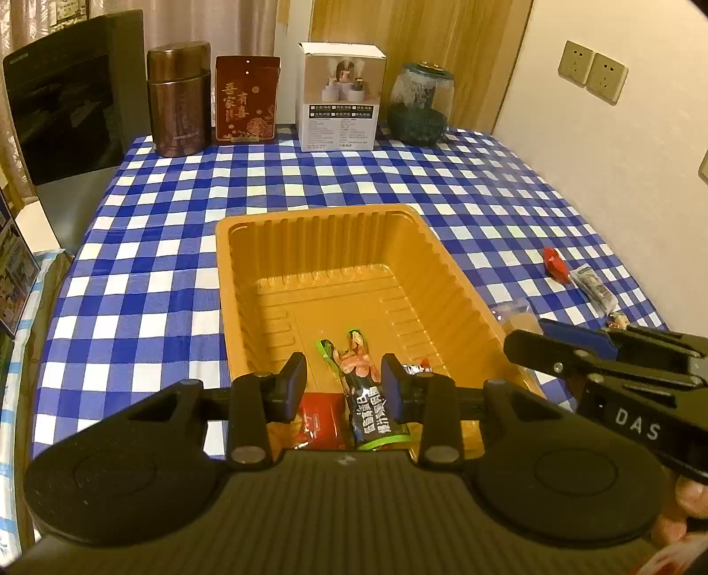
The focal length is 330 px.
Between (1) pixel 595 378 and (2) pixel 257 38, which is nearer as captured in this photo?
(1) pixel 595 378

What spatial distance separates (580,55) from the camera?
428 millimetres

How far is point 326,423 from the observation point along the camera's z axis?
216 millimetres

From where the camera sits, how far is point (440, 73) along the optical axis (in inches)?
20.33

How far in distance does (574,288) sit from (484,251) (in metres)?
0.153

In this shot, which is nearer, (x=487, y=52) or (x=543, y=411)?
(x=543, y=411)

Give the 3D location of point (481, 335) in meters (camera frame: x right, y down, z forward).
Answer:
(0.116, 0.047, 0.263)

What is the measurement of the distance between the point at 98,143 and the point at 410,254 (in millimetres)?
733

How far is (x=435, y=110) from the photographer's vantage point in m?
0.560

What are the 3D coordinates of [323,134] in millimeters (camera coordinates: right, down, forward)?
(-37, -250, 529)

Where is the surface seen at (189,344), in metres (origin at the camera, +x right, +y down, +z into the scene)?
(-0.140, 0.058, 0.271)

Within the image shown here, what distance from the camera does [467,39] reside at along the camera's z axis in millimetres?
553

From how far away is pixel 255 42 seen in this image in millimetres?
1097

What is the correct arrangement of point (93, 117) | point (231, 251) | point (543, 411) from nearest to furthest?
point (543, 411) → point (231, 251) → point (93, 117)

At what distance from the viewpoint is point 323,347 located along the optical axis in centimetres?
28.1

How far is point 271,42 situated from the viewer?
1106mm

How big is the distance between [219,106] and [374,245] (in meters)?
0.368

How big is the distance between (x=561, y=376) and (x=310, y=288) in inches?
10.07

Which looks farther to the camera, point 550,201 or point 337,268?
point 550,201

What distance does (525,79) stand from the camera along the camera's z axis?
0.603 m

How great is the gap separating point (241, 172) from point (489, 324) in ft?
1.347

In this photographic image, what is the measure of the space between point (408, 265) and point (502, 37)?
2.165 ft

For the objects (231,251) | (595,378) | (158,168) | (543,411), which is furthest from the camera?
(158,168)
